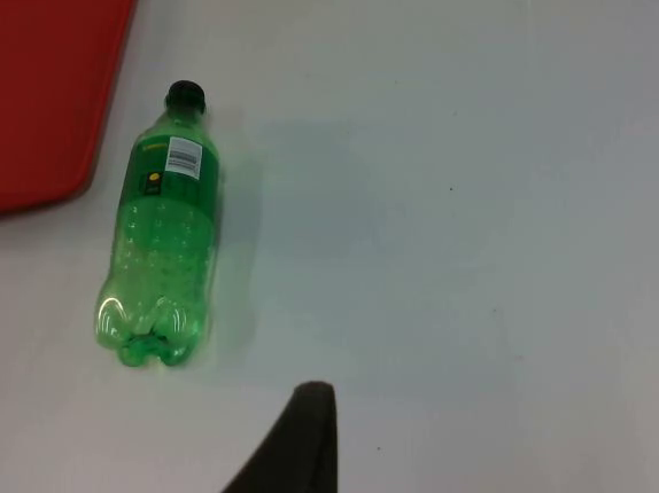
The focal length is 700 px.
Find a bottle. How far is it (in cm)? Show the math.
Position in the image: (152, 303)
Endpoints: (117, 218), (214, 229)
Apparent size = √((214 − 117)² + (229 − 218)²) = 98 px
Physical size ≈ 6.2 cm
Distance from the camera = focal length × physical size ÷ apparent size = 700 × 6.2 ÷ 98 = 44.3 cm
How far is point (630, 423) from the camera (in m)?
0.408
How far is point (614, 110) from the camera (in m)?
0.582
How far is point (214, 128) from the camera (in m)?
0.588
